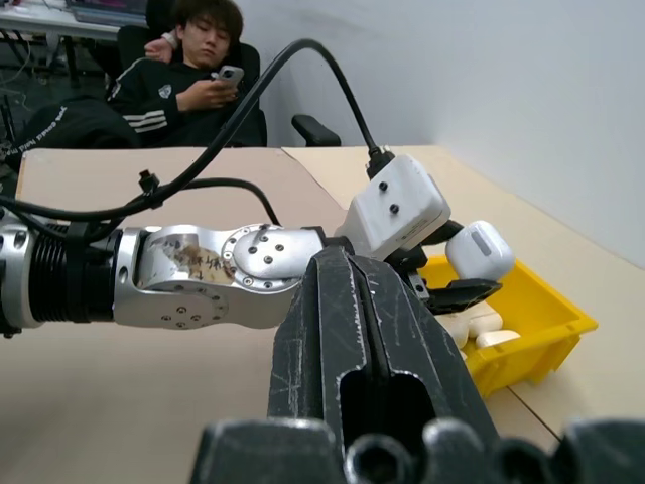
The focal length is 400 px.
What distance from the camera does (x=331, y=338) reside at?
0.205 feet

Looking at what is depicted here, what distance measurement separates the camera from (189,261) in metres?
0.23

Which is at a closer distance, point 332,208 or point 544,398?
point 544,398

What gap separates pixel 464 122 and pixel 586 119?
0.24m

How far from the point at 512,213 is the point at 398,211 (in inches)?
20.95

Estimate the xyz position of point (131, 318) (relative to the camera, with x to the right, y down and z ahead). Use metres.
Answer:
(-0.113, 0.047, 0.240)

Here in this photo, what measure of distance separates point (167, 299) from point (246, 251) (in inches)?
2.11

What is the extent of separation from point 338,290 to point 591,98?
719mm

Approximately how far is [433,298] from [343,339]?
0.22 metres

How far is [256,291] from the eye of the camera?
0.769 ft

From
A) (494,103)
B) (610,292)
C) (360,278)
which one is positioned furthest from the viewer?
(494,103)

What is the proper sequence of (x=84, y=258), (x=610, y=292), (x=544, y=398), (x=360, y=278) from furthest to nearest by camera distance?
(x=610, y=292) > (x=544, y=398) > (x=84, y=258) > (x=360, y=278)

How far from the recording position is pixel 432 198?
0.20 m

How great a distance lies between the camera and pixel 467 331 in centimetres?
36.9

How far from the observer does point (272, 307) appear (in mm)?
246

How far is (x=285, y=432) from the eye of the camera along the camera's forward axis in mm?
45

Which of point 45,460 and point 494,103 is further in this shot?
point 494,103

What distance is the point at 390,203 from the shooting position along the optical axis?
22.5 centimetres

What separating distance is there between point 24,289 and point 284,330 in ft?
0.68

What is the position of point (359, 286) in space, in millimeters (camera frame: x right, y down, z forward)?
(8, 9, 75)

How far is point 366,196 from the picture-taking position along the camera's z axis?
24.4cm

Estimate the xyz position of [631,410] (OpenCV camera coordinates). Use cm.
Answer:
(27.7, 15.2, 35.0)

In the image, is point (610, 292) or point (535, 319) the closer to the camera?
point (535, 319)
